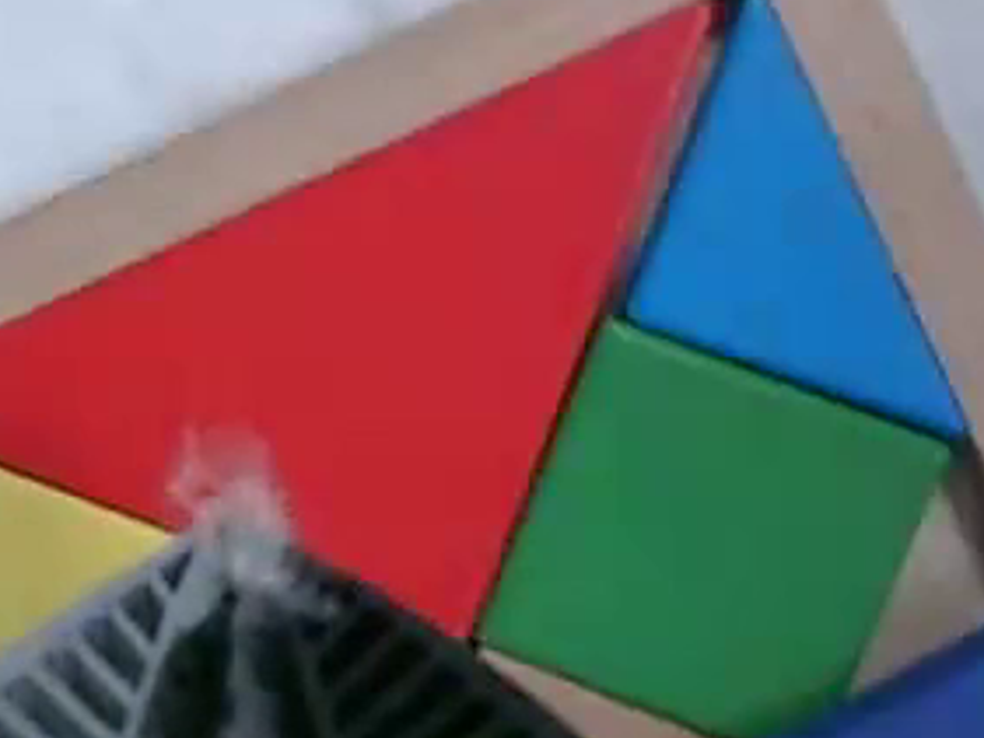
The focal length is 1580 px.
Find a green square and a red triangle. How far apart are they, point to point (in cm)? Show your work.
Green square: pixel (719, 526), depth ≈ 15.1 cm
Red triangle: pixel (383, 320), depth ≈ 15.6 cm
Offset in the image plane ≈ 3.8 cm
Depth offset = 15.6 - 15.1 = 0.5 cm
Straight-line distance = √(offset in the image plane² + depth offset²) = √(3.8² + 0.5²) = 3.8 cm
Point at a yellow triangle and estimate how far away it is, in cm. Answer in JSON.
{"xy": [8, 547], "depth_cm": 16.3}
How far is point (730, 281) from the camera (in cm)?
15.0
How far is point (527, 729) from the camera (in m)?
0.102
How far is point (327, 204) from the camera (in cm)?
15.6
